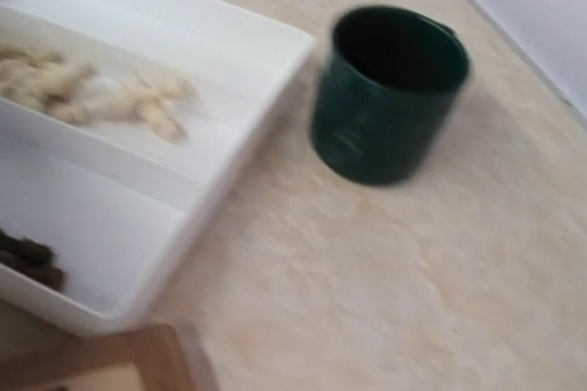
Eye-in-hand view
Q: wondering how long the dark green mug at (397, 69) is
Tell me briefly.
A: around 11.6 cm
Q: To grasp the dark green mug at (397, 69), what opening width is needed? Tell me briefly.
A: Roughly 7.8 cm.
